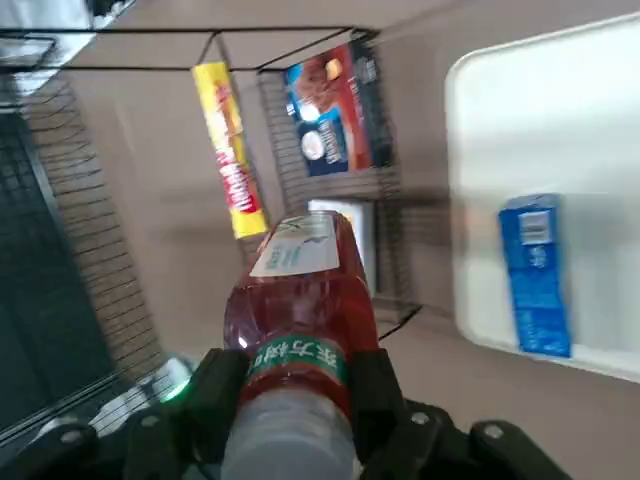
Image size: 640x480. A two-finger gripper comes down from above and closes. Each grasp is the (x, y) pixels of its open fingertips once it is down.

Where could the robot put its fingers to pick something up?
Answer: [[501, 270], [582, 267]]

